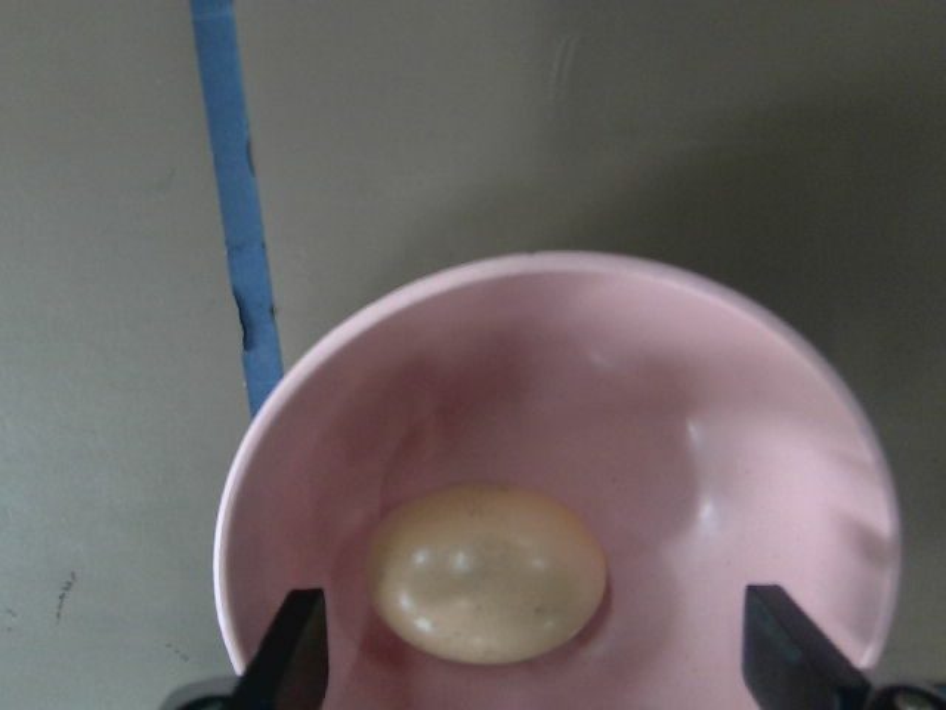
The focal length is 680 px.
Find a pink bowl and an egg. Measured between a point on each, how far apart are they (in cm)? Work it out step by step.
Pink bowl: pixel (618, 385), depth ≈ 17.1 cm
Egg: pixel (488, 573), depth ≈ 15.9 cm
Offset across the image ≈ 5.4 cm
Depth offset = 17.1 - 15.9 = 1.2 cm
Total distance = √(offset across the image² + depth offset²) = √(5.4² + 1.2²) = 5.5 cm
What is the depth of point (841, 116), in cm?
16.6
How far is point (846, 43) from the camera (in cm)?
16.2
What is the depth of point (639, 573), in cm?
18.6
